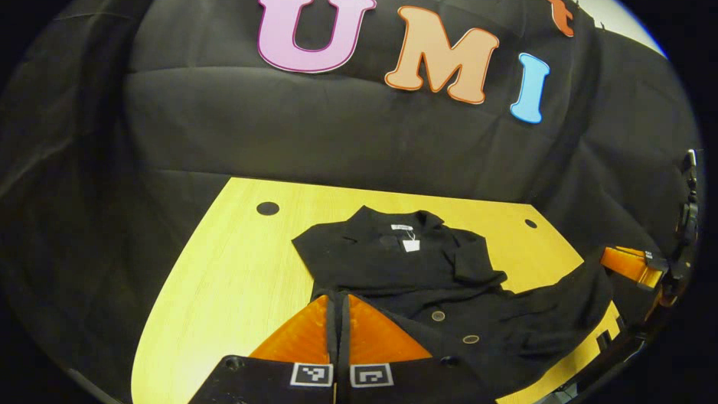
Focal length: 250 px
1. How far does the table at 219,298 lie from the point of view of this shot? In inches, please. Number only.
11.5
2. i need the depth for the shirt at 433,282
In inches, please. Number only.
14.8
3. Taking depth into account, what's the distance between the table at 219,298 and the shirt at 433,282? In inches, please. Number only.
13.5
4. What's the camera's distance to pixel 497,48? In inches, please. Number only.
19.4
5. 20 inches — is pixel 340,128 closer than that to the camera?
no
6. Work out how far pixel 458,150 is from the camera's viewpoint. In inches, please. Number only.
28.1
